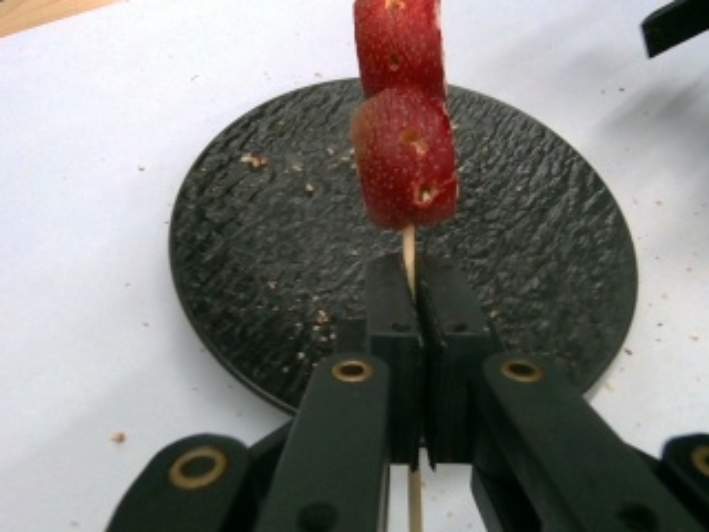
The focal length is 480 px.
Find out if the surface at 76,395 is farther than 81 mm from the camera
Yes
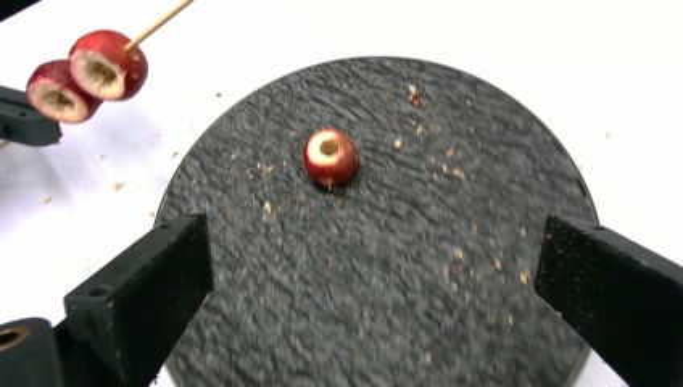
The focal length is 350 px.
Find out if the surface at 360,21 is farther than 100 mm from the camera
Yes
